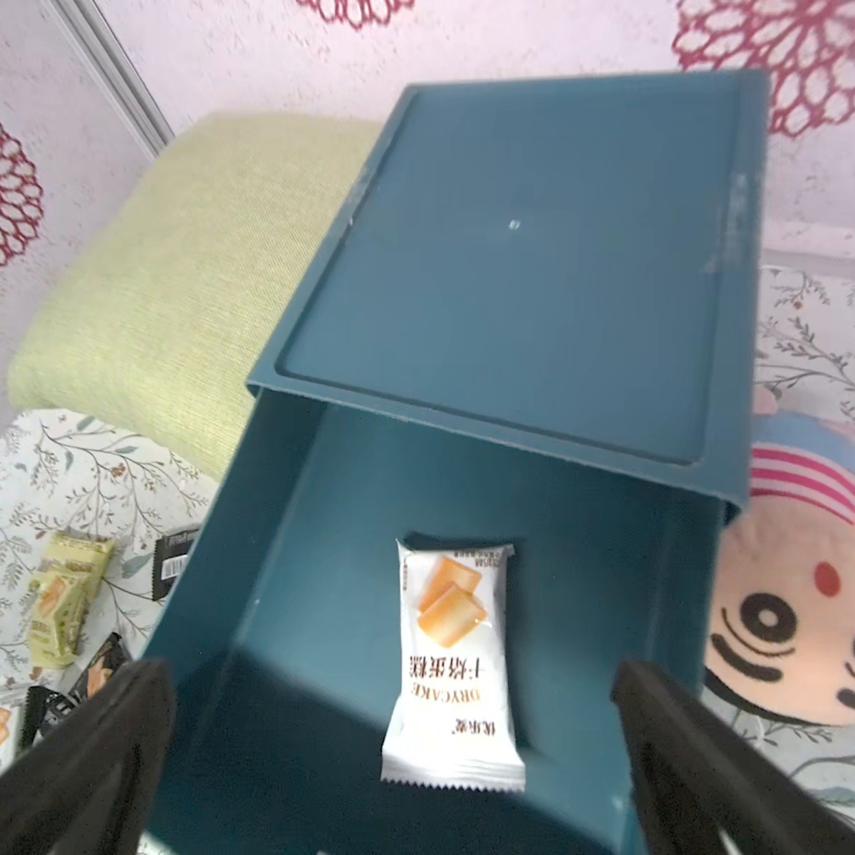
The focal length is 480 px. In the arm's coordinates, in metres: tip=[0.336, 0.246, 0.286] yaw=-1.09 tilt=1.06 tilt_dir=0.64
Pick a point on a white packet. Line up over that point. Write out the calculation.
White packet: pixel (451, 737)
Spot straight below the gripper: (466, 720)
Offset right in the picture ≈ -0.006 m
Offset up in the picture ≈ -0.005 m
Picture right, in the arm's axes = (cos(yaw), sin(yaw)) = (cos(-1.09), sin(-1.09)) = (0.462, -0.887)
Picture up, in the arm's axes = (-sin(yaw), cos(yaw)) = (0.887, 0.462)
Move = offset right × picture right + offset up × picture up = -0.006 × (0.462, -0.887) + (-0.005) × (0.887, 0.462) = (-0.007, 0.003) m
Target = tip + move = (0.336, 0.246) + (-0.007, 0.003) = (0.329, 0.249) m
Length of the move = √((-0.007)² + 0.003²) = 0.008 m
Lined up to begin with (within 0.02 m)? 0.008 < 0.02, so yes
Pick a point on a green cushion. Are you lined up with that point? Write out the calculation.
Green cushion: pixel (152, 328)
Spot straight below the gripper: (466, 720)
Offset right in the picture ≈ -0.238 m
Offset up in the picture ≈ 0.256 m
Picture right, in the arm's axes = (cos(yaw), sin(yaw)) = (cos(-1.09), sin(-1.09)) = (0.462, -0.887)
Picture up, in the arm's axes = (-sin(yaw), cos(yaw)) = (0.887, 0.462)
Move = offset right × picture right + offset up × picture up = -0.238 × (0.462, -0.887) + 0.256 × (0.887, 0.462) = (0.117, 0.329) m
Target = tip + move = (0.336, 0.246) + (0.117, 0.329) = (0.453, 0.575) m
Length of the move = √(0.117² + 0.329²) = 0.349 m
Lined up (within 0.02 m)? 0.349 ≥ 0.02, so no
